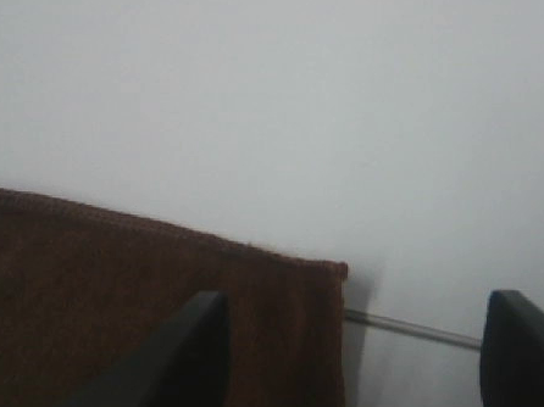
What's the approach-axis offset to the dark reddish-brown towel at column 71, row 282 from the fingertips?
6.1 centimetres from the fingertips.
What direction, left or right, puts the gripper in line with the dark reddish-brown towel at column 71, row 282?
The answer is left.
